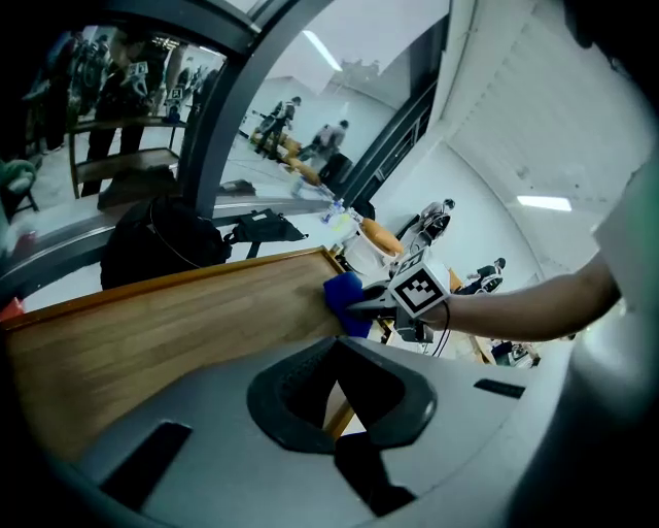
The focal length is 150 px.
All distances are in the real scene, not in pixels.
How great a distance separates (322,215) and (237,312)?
1.38m

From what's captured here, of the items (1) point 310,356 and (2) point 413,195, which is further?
(2) point 413,195

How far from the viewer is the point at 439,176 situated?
2.55 m

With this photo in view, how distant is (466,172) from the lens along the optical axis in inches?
93.50

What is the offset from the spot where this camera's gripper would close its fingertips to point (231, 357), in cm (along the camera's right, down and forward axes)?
(-13.4, 6.4, 4.5)

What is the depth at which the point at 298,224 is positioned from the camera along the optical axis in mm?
1070

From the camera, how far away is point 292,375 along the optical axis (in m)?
0.06

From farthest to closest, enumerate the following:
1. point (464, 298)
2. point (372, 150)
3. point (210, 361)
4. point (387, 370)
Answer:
point (372, 150)
point (464, 298)
point (210, 361)
point (387, 370)

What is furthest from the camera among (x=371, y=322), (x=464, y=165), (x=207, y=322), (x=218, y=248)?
(x=464, y=165)

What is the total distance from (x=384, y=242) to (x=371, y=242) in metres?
0.15

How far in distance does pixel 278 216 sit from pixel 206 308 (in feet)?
2.51

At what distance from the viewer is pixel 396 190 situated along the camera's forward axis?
2.56 m

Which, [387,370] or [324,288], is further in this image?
[324,288]

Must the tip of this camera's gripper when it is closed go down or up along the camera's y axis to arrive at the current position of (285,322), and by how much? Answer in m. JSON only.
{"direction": "down", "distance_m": 0.043}

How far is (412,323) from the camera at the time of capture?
0.736 ft

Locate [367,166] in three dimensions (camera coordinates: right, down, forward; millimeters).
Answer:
(399, -1124, 1642)

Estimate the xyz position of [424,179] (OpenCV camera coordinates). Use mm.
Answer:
(1813, -1631, 2620)

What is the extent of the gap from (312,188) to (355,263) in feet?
3.16

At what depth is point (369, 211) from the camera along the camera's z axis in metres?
2.17

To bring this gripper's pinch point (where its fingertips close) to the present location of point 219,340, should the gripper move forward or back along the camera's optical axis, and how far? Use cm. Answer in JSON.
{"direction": "forward", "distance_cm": 4.9}

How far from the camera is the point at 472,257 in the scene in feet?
9.95

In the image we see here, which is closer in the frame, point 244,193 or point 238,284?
point 238,284

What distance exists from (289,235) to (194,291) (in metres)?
0.71

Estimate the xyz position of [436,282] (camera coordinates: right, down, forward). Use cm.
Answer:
(13.9, 2.7, 18.8)

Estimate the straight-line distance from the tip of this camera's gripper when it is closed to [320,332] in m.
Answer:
0.17

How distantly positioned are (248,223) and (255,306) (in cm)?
57.3

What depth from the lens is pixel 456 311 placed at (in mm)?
185
